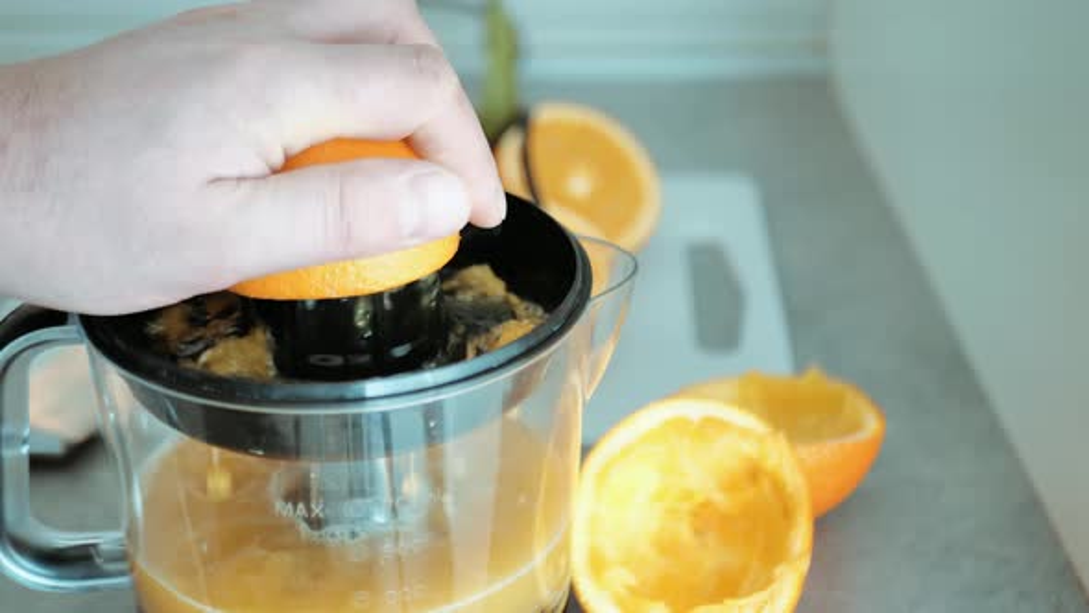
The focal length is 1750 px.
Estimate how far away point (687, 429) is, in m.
0.693
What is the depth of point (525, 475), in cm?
61.2
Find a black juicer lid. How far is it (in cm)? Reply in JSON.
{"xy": [294, 401], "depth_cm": 52.0}
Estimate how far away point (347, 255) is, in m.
0.525
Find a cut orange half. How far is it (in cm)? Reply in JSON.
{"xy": [357, 268], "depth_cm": 54.0}
